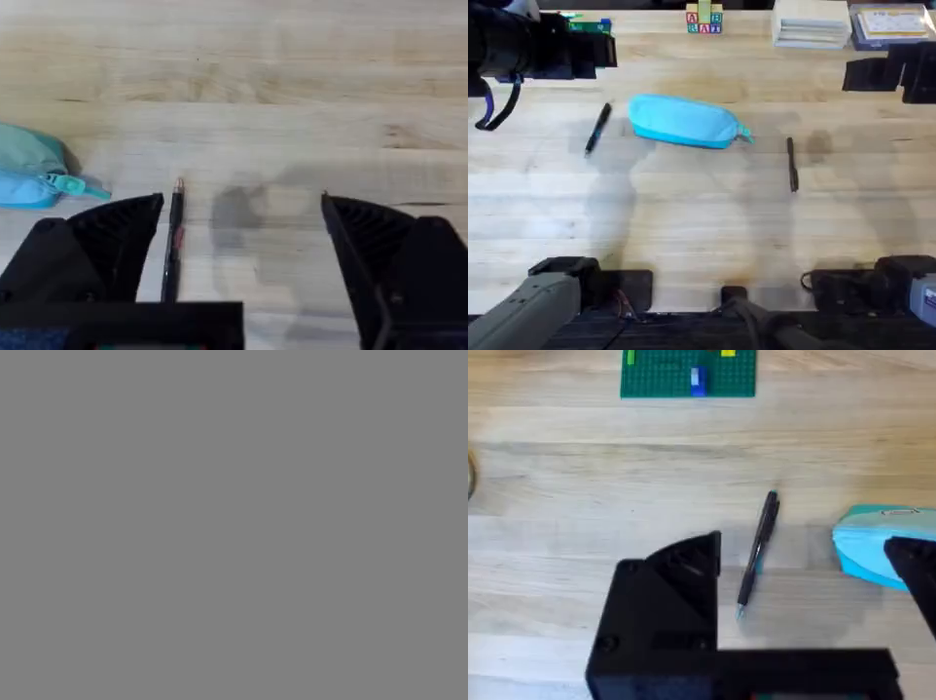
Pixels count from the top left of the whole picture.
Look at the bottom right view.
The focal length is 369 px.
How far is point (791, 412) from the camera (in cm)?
42.4
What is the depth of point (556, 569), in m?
0.423
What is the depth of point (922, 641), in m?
0.378
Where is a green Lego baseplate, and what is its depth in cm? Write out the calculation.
Position in the image: (688, 365)
Edge pixels: (621, 367), (756, 367)
Span in pixels = 756 − 621 = 135 px
True span ≈ 16.2 cm
Distance = focal length × true span / span in pixels = 369 × 16.2 / 135 = 44.3 cm
